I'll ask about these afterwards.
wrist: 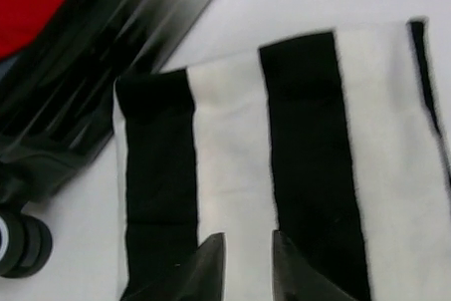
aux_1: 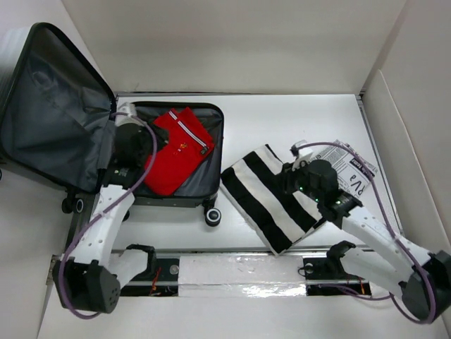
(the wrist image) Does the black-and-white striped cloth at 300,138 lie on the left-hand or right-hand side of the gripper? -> Right.
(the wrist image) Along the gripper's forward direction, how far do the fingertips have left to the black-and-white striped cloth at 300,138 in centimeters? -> 12.7 cm.
